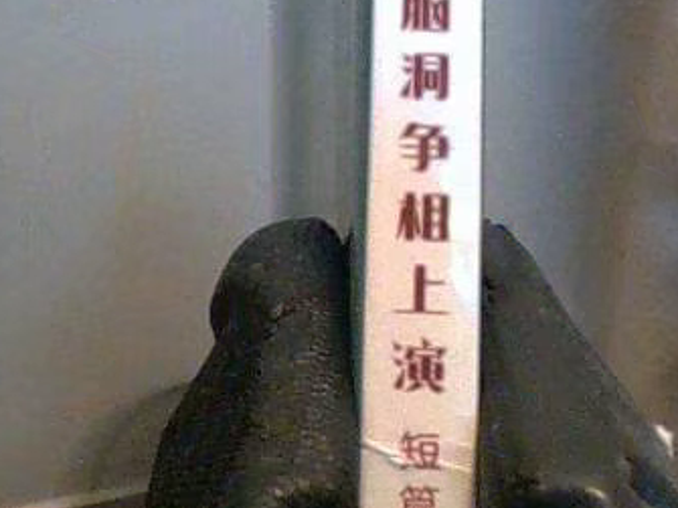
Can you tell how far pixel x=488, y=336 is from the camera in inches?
~2.7 in.
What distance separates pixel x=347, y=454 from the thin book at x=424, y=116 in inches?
~1.1 in.
